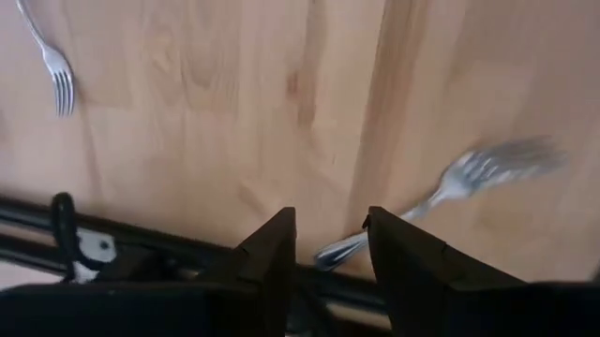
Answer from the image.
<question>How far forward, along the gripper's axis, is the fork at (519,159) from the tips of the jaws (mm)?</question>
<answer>98</answer>
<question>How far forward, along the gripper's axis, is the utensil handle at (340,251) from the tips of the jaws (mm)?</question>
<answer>124</answer>
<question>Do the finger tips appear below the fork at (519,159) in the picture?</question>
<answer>Yes</answer>
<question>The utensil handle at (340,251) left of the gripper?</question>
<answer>No</answer>
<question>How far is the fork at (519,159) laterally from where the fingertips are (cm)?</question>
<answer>right by 13.7</answer>
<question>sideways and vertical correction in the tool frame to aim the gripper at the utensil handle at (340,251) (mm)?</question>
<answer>right by 22, down by 98</answer>
